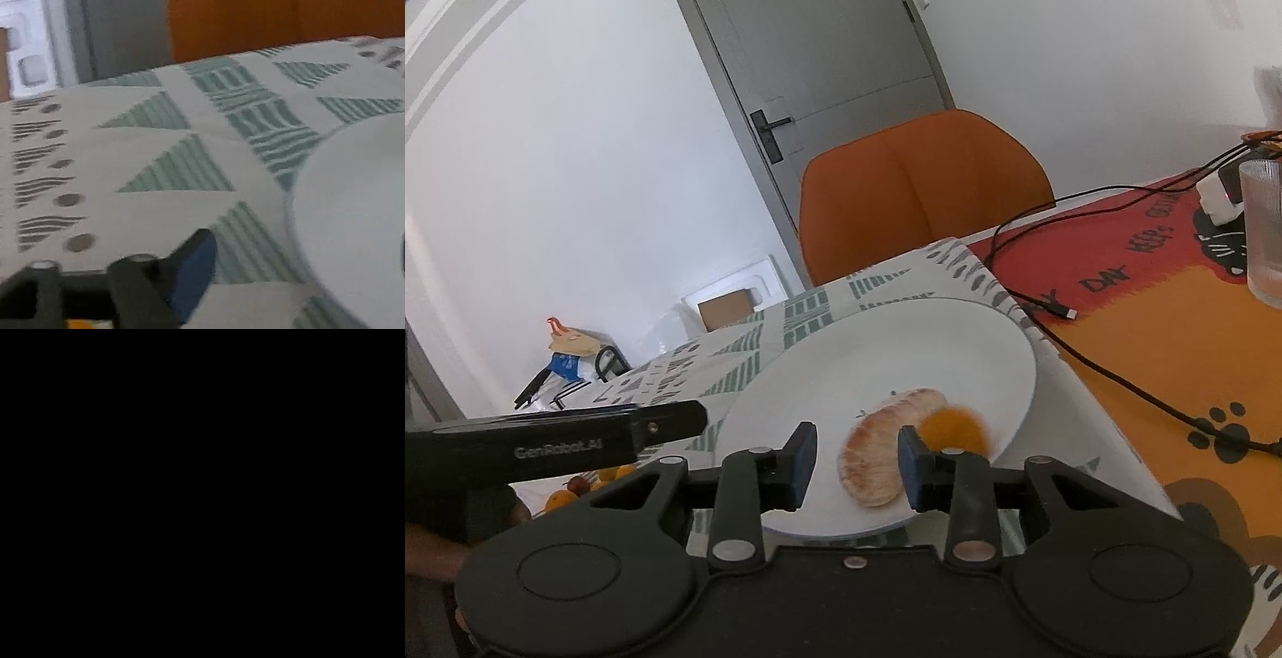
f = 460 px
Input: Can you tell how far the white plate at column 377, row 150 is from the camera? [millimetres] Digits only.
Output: 288
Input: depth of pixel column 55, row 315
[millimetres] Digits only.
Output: 79
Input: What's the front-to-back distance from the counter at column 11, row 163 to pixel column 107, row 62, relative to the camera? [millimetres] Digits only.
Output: 1318
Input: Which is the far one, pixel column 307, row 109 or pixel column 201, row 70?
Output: pixel column 201, row 70
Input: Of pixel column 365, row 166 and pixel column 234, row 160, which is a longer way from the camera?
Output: pixel column 234, row 160
